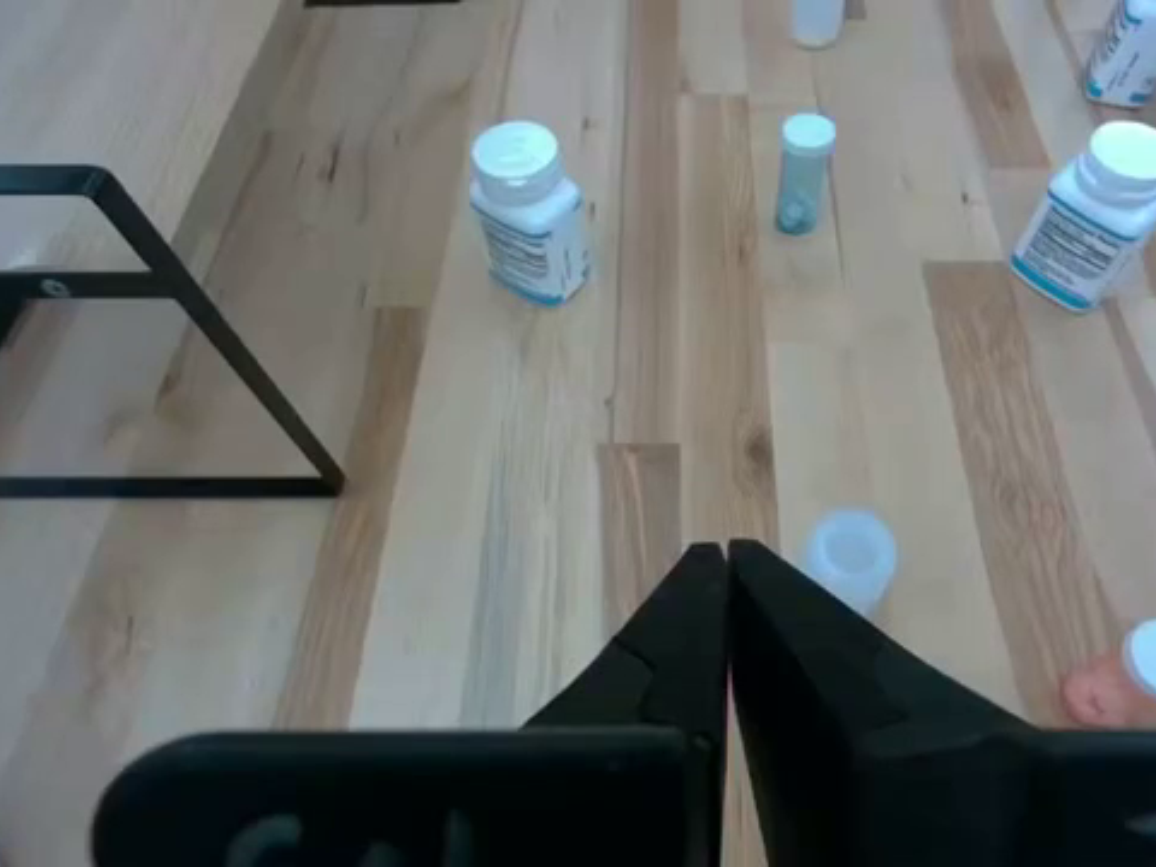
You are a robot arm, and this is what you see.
Q: If I put my fingers on the left side of the small pale-blue bottle at pixel (805, 128), from the camera's view, are they between the small pale-blue bottle at pixel (805, 128) and the white-capped bottle at pixel (1137, 44)?
A: no
Q: Someone meant to say 'the right one' of the white bottle at pixel (1101, 213) and the small pale-blue bottle at pixel (805, 128), as the camera sees them, but said 'the left one' by mistake. Which did they intend, the small pale-blue bottle at pixel (805, 128) or the white bottle at pixel (1101, 213)?
A: the white bottle
Q: A person stands in front of the camera, facing it. Which of their hands, right or left, is farther from the white-capped bottle at pixel (1137, 44)?
A: right
